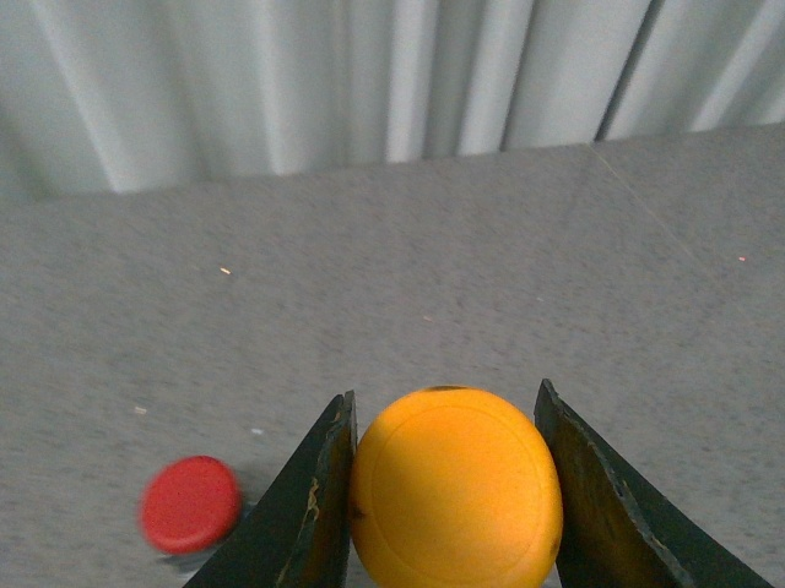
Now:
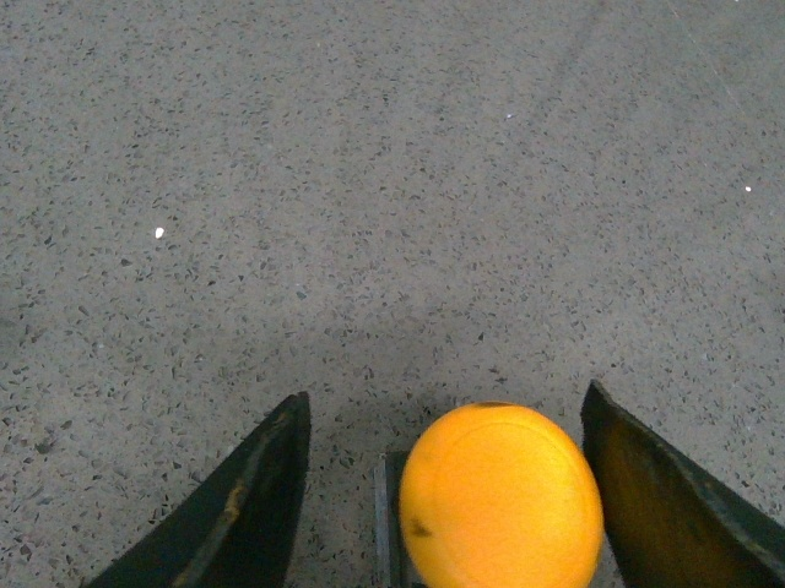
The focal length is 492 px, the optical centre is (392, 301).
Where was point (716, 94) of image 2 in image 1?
[679, 257]
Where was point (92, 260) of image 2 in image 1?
hidden
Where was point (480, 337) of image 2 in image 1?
hidden
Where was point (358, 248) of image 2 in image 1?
hidden
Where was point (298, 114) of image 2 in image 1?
[407, 326]
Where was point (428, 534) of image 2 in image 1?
moved
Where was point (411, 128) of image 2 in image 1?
[479, 323]
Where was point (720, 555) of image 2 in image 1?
on the gripper
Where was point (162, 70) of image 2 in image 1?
[320, 310]
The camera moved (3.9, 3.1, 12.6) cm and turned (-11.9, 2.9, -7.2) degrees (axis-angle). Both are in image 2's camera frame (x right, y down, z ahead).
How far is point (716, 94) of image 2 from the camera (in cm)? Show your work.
Match in image 1: (679, 257)
Lens distortion: small
Without the rotation = (679, 257) rotated by (11.9, -2.9, 7.2) degrees = (665, 189)
Shift in y = 189 - 94 = 95 px
Pixels from centre = 189 - 301 = -112 px
Depth = (focal length * move down - pixels from centre * move ahead) / shift = (492 * 3.1 - (-112) * 12.6) / 95 = (1525.2 - (-1411.2)) / 95 = 2936.4 / 95 = 30.9 cm
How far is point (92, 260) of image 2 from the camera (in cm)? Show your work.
Match in image 1: hidden, so can't triangulate
Depth by eye: about 17.1 cm
